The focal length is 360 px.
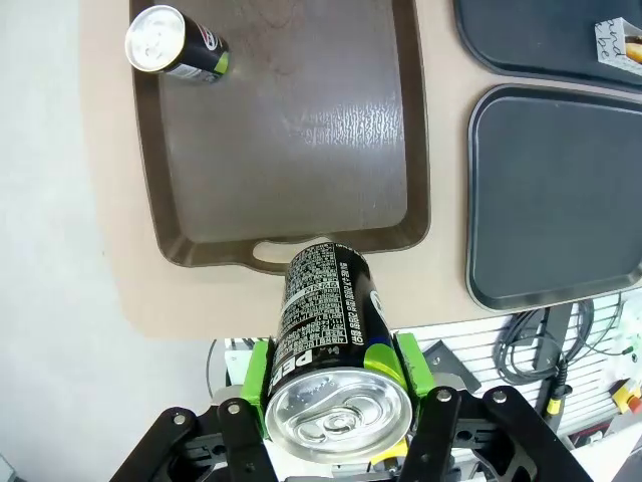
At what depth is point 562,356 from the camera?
0.615m

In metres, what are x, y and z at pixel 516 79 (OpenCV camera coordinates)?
(0.211, -0.179, 0.326)

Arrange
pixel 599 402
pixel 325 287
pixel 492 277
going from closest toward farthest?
pixel 325 287 < pixel 492 277 < pixel 599 402

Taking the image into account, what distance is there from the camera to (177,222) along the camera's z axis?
380 mm

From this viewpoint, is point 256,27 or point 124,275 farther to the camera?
point 124,275

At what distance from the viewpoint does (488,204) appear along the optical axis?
1.221ft

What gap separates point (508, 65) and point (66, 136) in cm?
137.7

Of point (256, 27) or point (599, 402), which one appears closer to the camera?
point (256, 27)

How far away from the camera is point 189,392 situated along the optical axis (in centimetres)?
141.1

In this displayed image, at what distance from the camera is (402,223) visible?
378 mm

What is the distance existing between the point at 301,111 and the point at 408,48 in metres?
0.124

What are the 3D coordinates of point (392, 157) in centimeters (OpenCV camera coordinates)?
(7.3, -9.0, 35.6)

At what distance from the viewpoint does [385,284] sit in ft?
1.326

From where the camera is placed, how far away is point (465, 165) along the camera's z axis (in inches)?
14.15

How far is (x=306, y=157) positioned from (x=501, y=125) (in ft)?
0.696

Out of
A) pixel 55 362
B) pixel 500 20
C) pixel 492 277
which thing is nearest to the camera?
pixel 500 20

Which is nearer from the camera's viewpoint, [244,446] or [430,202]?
[244,446]

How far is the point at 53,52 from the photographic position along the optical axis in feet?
3.214

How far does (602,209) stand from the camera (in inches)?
14.64

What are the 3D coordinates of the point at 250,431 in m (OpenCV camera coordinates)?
(-0.021, 0.054, 0.096)

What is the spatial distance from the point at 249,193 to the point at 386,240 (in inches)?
5.93

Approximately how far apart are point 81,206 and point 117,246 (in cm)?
102.8

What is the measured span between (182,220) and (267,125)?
140 mm
